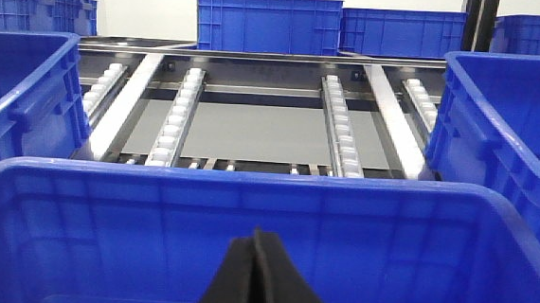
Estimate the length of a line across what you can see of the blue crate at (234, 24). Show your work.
True span ~ 39.8 cm
Edge pixels: (198, 22), (338, 28)
Span in the image = sqrt((338 - 198)**2 + (28 - 22)**2) = 140 px
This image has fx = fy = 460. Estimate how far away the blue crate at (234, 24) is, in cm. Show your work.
Depth = focal length * true span / span in the image = 460 * 39.8 / 140 = 130.8 cm
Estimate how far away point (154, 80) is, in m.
0.95
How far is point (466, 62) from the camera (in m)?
0.65
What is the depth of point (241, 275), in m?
0.09
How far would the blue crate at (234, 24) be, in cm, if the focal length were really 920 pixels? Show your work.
Depth = focal length * true span / span in the image = 920 * 39.8 / 140 = 261.5 cm
